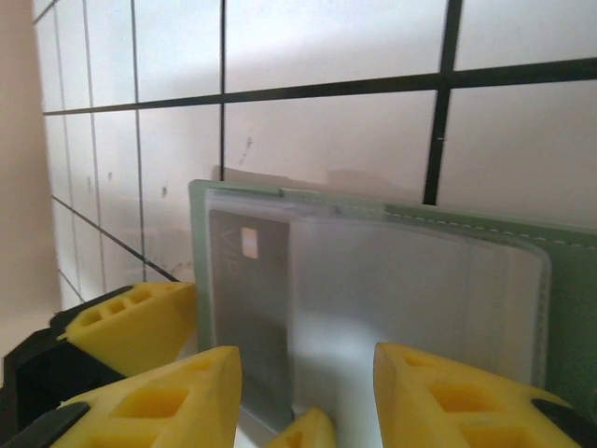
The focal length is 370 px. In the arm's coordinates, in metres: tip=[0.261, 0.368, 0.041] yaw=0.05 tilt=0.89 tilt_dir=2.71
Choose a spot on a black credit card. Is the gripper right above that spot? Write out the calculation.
Black credit card: pixel (249, 246)
Going straight down, the gripper lands at: (356, 342)
Gap right in the image ≈ -0.049 m
Gap up in the image ≈ 0.023 m
Image right, in the arm's axes = (cos(yaw), sin(yaw)) = (cos(0.05), sin(0.05)) = (0.999, 0.050)
Image up, in the arm's axes = (-sin(yaw), cos(yaw)) = (-0.050, 0.999)
Move = gap right × image right + gap up × image up = -0.049 × (0.999, 0.050) + 0.023 × (-0.050, 0.999) = (-0.050, 0.021) m
Goal = tip + move = (0.261, 0.368) + (-0.050, 0.021) = (0.211, 0.389) m
Distance to move = √((-0.050)² + 0.021²) = 0.054 m
Lined up (within 0.02 m)? 0.054 ≥ 0.02, so no
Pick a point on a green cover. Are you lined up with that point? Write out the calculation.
Green cover: pixel (571, 246)
Going straight down, the gripper lands at: (356, 342)
Gap right in the image ≈ 0.049 m
Gap up in the image ≈ 0.031 m
Image right, in the arm's axes = (cos(yaw), sin(yaw)) = (cos(0.05), sin(0.05)) = (0.999, 0.050)
Image up, in the arm's axes = (-sin(yaw), cos(yaw)) = (-0.050, 0.999)
Move = gap right × image right + gap up × image up = 0.049 × (0.999, 0.050) + 0.031 × (-0.050, 0.999) = (0.047, 0.033) m
Goal = tip + move = (0.261, 0.368) + (0.047, 0.033) = (0.308, 0.401) m
Distance to move = √(0.047² + 0.033²) = 0.057 m
Lined up (within 0.02 m)? 0.057 ≥ 0.02, so no
